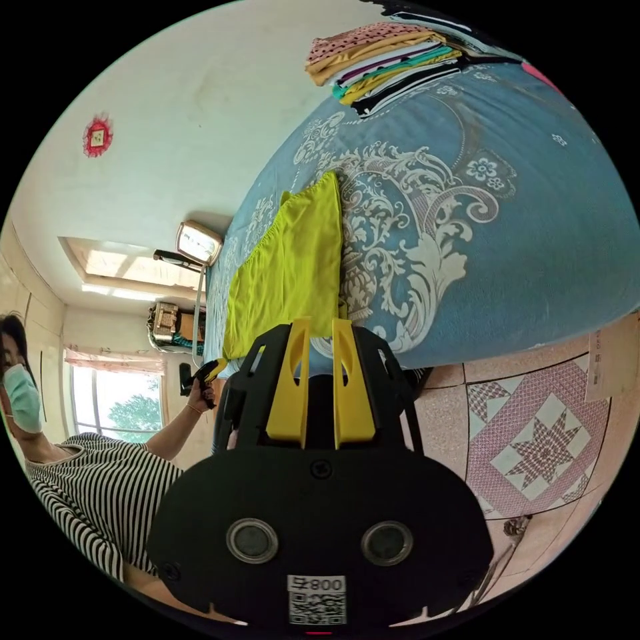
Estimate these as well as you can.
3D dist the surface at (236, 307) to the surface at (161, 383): 4231 millimetres
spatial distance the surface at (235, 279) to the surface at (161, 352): 4042 millimetres
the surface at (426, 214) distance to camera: 234 millimetres
